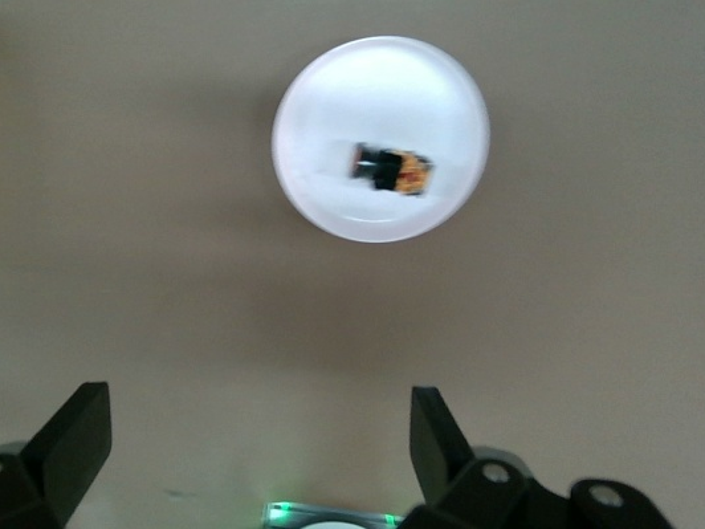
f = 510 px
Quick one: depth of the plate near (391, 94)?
44.6 centimeters
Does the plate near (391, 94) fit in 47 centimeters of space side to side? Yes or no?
yes
